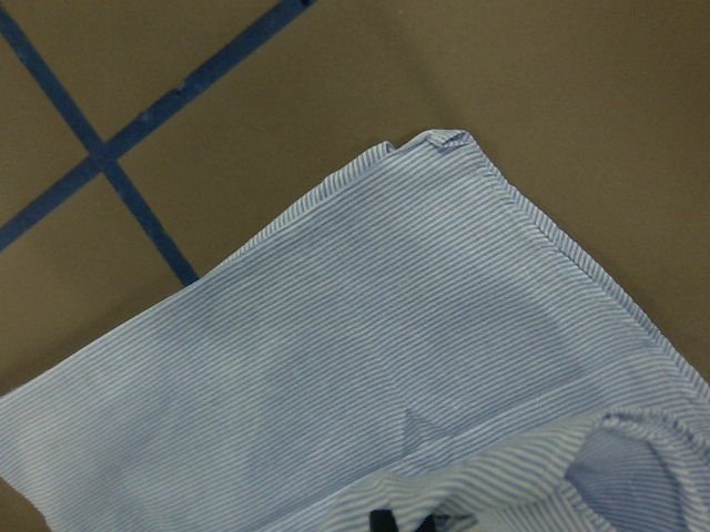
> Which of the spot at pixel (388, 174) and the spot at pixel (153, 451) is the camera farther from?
spot at pixel (153, 451)
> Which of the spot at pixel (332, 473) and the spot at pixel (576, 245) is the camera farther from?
spot at pixel (332, 473)
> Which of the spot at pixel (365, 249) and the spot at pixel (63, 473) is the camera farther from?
spot at pixel (63, 473)
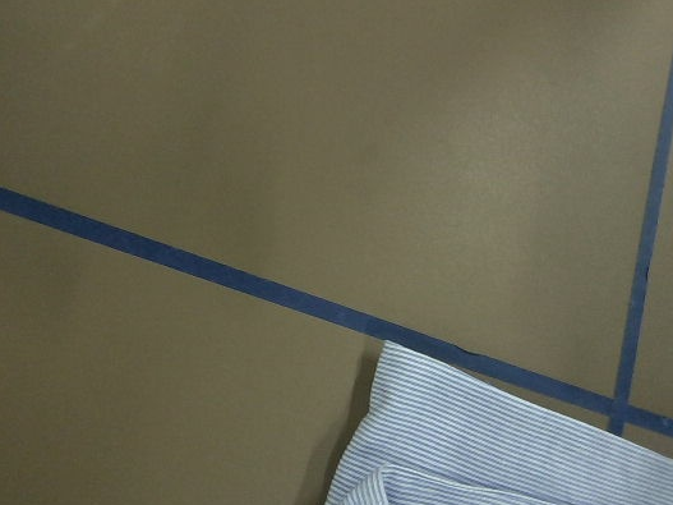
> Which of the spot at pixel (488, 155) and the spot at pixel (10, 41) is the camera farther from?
spot at pixel (488, 155)
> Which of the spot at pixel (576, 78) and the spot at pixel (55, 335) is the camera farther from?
spot at pixel (576, 78)
